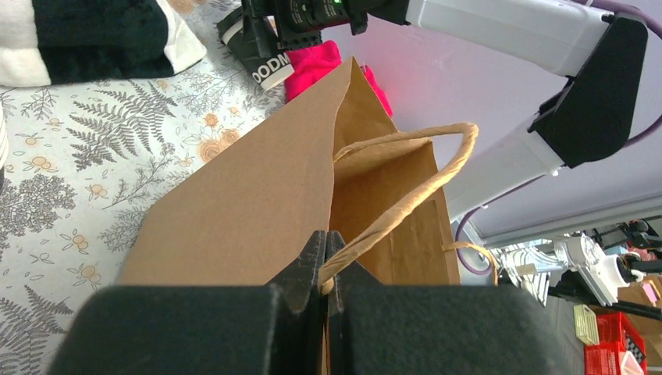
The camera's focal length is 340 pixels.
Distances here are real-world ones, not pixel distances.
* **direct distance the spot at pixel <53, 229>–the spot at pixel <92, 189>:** 56 mm
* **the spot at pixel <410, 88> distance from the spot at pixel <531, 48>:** 445 mm
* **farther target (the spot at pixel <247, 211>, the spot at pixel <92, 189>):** the spot at pixel <92, 189>
